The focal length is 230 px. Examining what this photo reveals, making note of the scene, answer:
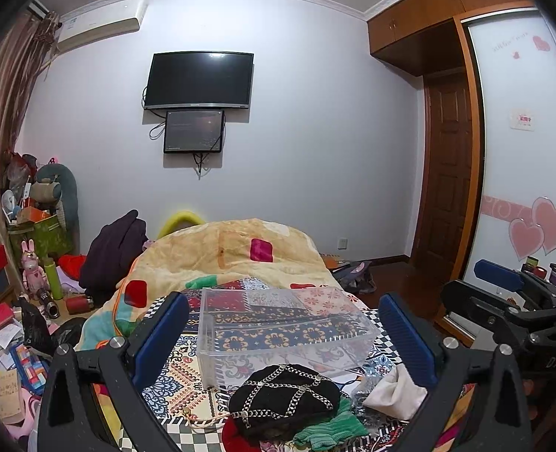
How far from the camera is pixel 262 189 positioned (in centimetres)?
164.9

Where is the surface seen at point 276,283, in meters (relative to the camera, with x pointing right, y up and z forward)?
(-0.004, -0.177, 0.687)

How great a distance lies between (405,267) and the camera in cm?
214.3

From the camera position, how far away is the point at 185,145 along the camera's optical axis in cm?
134.7

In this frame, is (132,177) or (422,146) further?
(422,146)

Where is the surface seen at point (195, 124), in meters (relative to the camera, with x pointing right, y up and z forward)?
(-0.540, 0.666, 1.327)

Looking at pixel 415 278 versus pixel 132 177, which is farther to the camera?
pixel 415 278

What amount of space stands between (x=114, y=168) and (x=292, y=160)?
52.22 inches

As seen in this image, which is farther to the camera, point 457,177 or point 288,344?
point 457,177

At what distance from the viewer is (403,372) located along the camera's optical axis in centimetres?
21.5

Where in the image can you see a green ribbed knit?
(331, 427)

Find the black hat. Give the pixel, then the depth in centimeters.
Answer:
[284, 400], 17.5 centimeters

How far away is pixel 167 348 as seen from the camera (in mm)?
79

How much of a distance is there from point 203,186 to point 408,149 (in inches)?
76.03

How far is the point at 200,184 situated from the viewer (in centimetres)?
151.9

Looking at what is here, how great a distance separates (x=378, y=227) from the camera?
2.047m

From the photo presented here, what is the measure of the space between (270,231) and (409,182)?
183.3cm

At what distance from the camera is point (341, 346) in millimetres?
275

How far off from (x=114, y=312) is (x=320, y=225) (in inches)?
63.39
